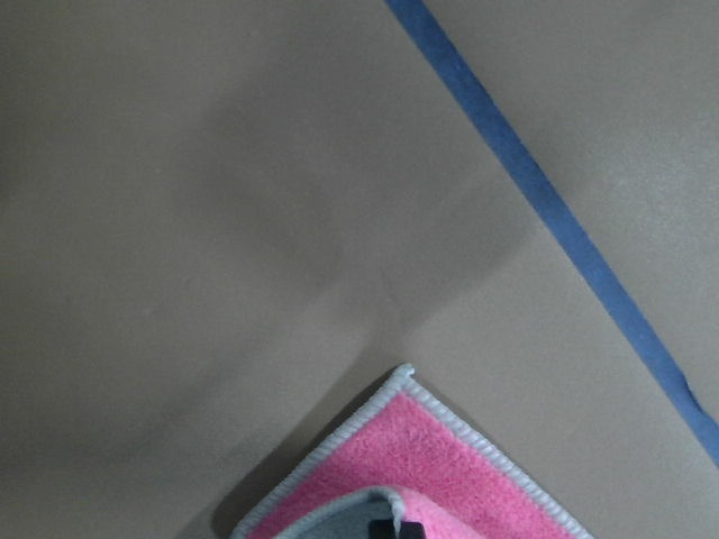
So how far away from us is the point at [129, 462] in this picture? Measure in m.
Approximately 0.202m.
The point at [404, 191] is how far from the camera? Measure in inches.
It's 7.4in away.
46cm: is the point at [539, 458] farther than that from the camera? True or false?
false
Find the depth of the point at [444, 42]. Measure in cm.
The point at [444, 42] sits about 17.8cm away.
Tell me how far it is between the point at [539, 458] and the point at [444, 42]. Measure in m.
I'd say 0.163m.
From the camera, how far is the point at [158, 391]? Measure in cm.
The camera is 19.7cm from the point at [158, 391].
